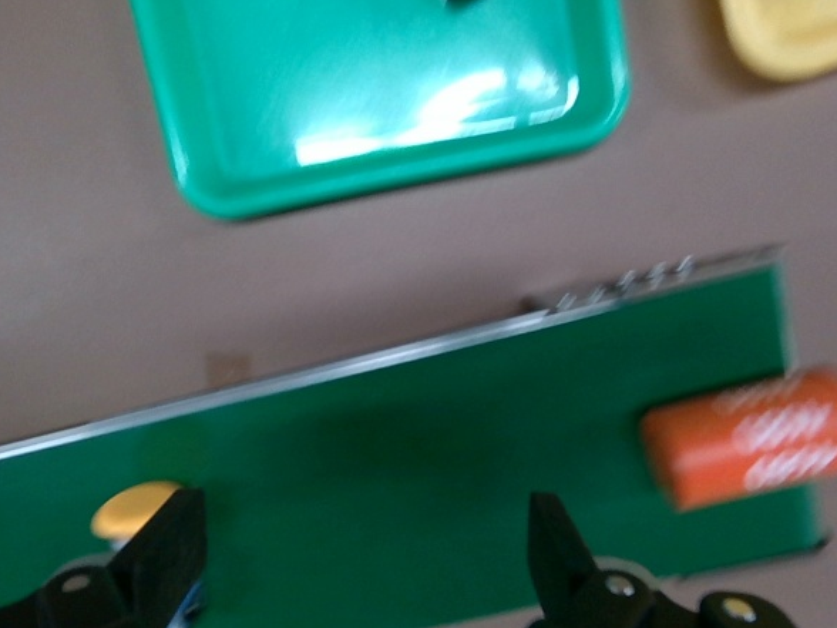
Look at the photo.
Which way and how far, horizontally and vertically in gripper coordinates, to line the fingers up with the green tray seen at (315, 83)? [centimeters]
You'd move 4.2 centimeters to the left and 17.0 centimeters up.
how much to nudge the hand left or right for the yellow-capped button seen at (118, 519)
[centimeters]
That's 13.4 centimeters to the left.
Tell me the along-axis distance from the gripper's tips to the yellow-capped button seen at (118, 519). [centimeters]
Close to 10.6 centimeters.
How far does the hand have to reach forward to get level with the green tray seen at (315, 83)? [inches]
6.9 inches or so.
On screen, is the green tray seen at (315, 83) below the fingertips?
No.
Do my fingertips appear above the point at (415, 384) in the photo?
No.
